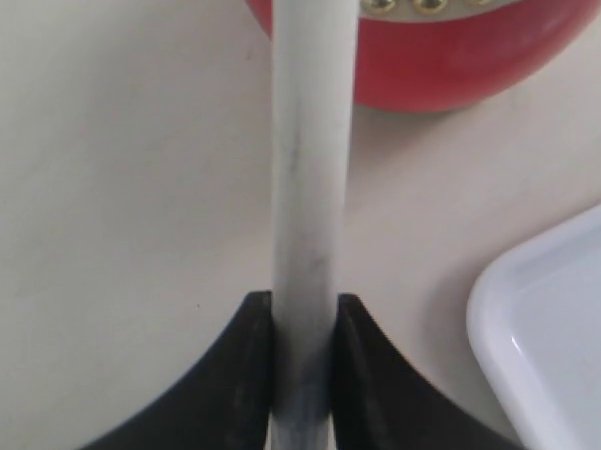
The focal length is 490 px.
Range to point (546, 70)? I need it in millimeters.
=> 210 millimeters.
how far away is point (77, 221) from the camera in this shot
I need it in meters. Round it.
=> Depth: 0.25 meters.
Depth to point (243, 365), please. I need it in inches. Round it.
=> About 3 inches from the camera.
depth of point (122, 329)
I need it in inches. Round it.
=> Estimated at 10 inches.
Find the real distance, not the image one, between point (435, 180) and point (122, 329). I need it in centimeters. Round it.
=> About 16 centimeters apart.
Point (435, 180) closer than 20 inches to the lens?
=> yes
